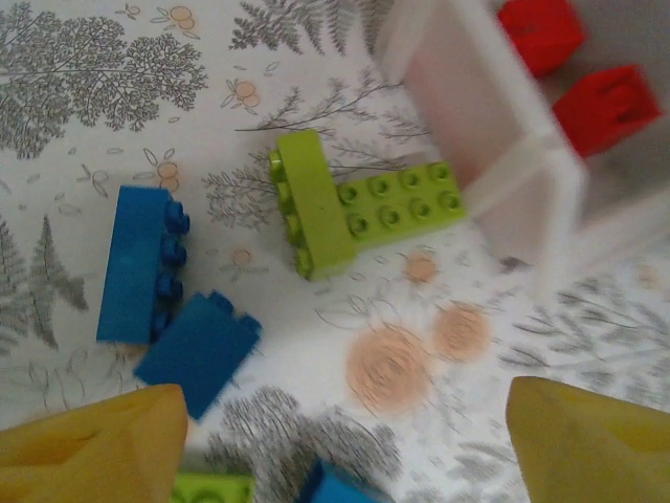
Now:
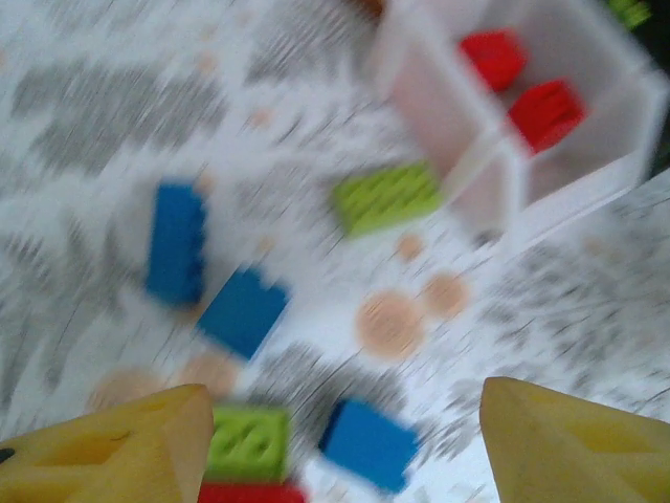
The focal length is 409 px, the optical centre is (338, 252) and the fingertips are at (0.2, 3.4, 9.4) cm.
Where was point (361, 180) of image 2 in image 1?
[365, 181]
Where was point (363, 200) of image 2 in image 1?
[367, 206]
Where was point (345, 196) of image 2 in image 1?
[345, 200]
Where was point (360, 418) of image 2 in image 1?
[339, 489]
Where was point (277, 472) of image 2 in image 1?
out of view
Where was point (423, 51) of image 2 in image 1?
[454, 19]
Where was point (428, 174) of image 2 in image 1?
[450, 179]
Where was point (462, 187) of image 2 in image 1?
[493, 198]
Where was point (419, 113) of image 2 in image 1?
[440, 101]
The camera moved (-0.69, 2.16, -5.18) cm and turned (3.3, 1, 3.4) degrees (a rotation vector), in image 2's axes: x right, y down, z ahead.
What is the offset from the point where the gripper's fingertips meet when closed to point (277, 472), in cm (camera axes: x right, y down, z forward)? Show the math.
In image 1: out of view, so can't triangulate
Depth by eye ≈ 19.9 cm
Right of the camera = (x − centre x) × depth / focal length = (277 − 338) × 19.9 / 409 = -3.0 cm
Down from the camera = (y − centre y) × depth / focal length = (472 − 252) × 19.9 / 409 = 10.7 cm
From the fingertips = (right, down, depth) − fingertips = (-3.0, 10.7, 19.9) − (0.2, 3.4, 9.4) = (-3.2, 7.3, 10.5) cm
Is that point where the fingertips would close? no
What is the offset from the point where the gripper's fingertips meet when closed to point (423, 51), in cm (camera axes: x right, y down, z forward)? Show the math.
In image 1: (454, 19)
Lens distortion: small
With the camera's turn undone = (454, 19) rotated by (-3.3, -1, -3.4) degrees = (430, 44)
Shift in x = 430 − 423 = 7 px, too small to triangulate
Depth by eye ≈ 22.5 cm
Right of the camera = (x − centre x) × depth / focal length = (423 − 338) × 22.5 / 409 = 4.7 cm
Down from the camera = (y − centre y) × depth / focal length = (51 − 252) × 22.5 / 409 = -11.1 cm
From the fingertips = (right, down, depth) − fingertips = (4.7, -11.1, 22.5) − (0.2, 3.4, 9.4) = (4.5, -14.5, 13.1) cm
Is that point where the fingertips would close? no
